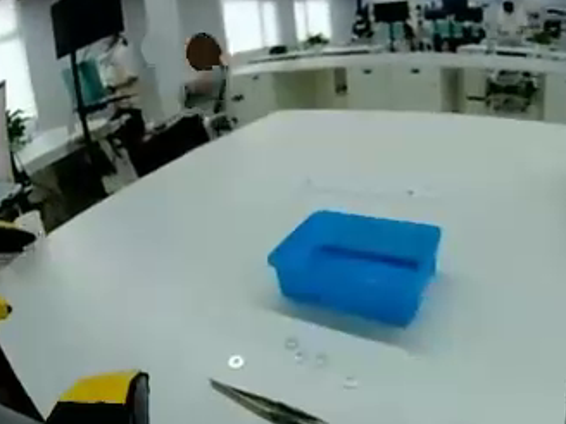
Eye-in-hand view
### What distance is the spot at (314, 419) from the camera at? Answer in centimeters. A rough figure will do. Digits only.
26

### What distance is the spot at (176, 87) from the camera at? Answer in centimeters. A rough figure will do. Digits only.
394

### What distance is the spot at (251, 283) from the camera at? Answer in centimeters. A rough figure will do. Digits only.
45

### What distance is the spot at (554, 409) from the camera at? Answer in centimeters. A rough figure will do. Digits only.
20

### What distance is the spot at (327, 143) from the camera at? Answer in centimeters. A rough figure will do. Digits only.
88

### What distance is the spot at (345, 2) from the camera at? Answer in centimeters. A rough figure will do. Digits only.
527

